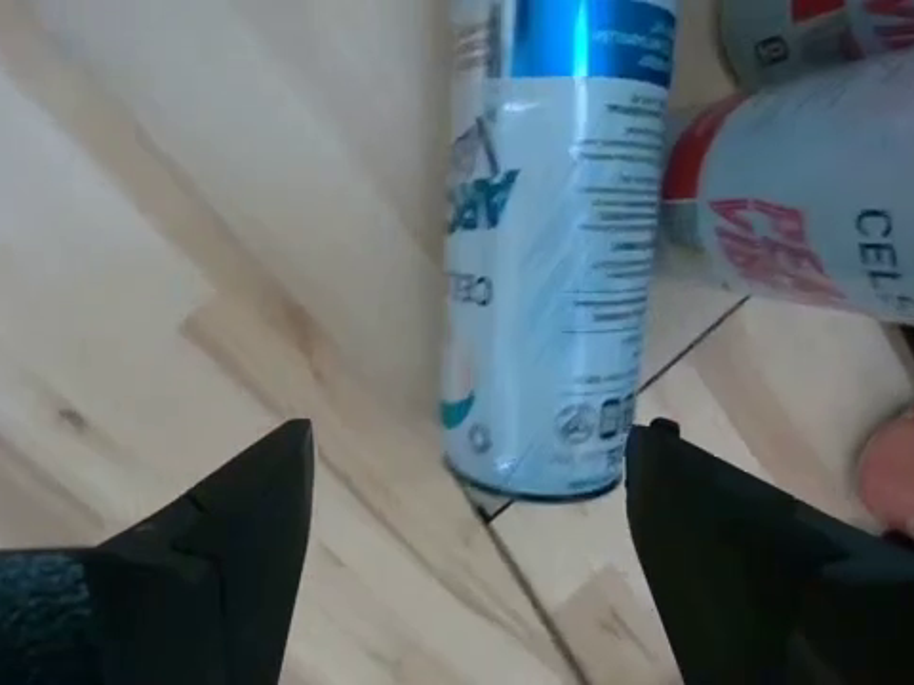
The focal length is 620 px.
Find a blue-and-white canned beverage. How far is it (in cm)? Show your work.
Pixel: (551, 286)
Edge pixels: (447, 243), (652, 255)
Apparent size = √((652 - 447)² + (255 - 243)²) = 205 px
Physical size ≈ 5.3 cm
Depth = focal length · physical size / apparent size = 620 · 5.3 / 205 = 16.0 cm
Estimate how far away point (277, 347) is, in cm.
23.6
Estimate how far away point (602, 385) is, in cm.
15.7
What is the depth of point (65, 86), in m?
0.203
